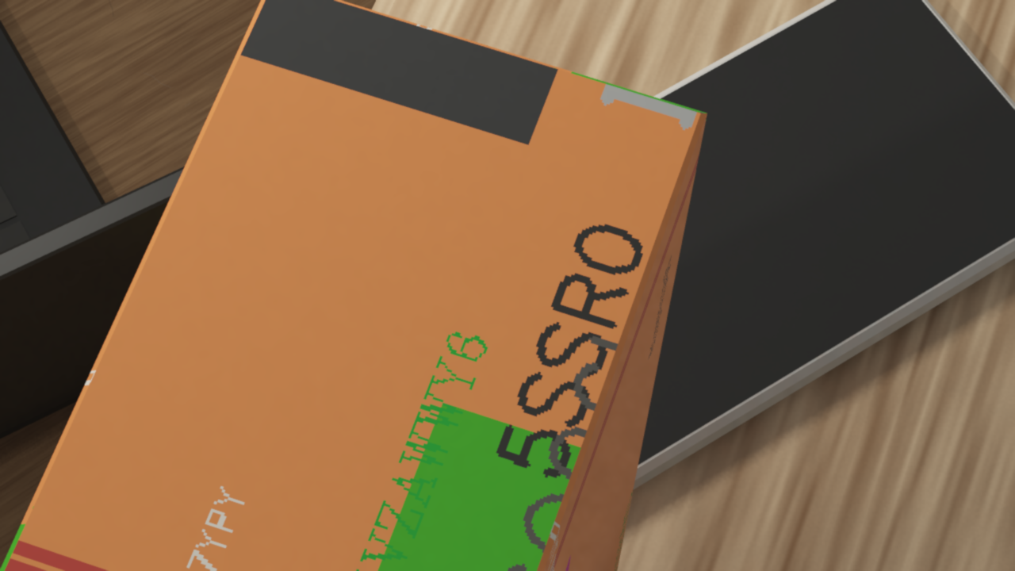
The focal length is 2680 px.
If I'm looking through this camera, how far away is the surface at x=659, y=210? Use centimetres. Round it. Answer in a sentence.
=> The depth at the surface at x=659, y=210 is 37 centimetres.
For this image, determine the depth of the surface at x=464, y=139. Use centimetres. Round it. Answer in a sentence.
=> From the lens, the surface at x=464, y=139 is about 37 centimetres away.
Let me know the depth of the surface at x=984, y=488. Use centimetres. Round it. Answer in a sentence.
=> The camera sees the surface at x=984, y=488 at a depth of 56 centimetres.
Find how much deeper the surface at x=668, y=500 is than the surface at x=291, y=9 in this image. Use centimetres. Round it. Answer in a sentence.
=> Depth-wise, the surface at x=668, y=500 exceeds the surface at x=291, y=9 by 17 centimetres.
Roughly how far is the surface at x=794, y=49 from the surface at x=291, y=9 in the actual scene? Use centimetres. Round it. Answer in a sentence.
=> A straight line from the surface at x=794, y=49 to the surface at x=291, y=9 would be 23 centimetres long.
How far into the scene is the surface at x=34, y=235, counting from the camera? Use centimetres. Round it. Answer in a sentence.
=> The camera sees the surface at x=34, y=235 at a depth of 104 centimetres.
How far does the camera sit from the surface at x=794, y=49? Use centimetres. Round it. Answer in a sentence.
=> The distance between the lens and the surface at x=794, y=49 is 60 centimetres.
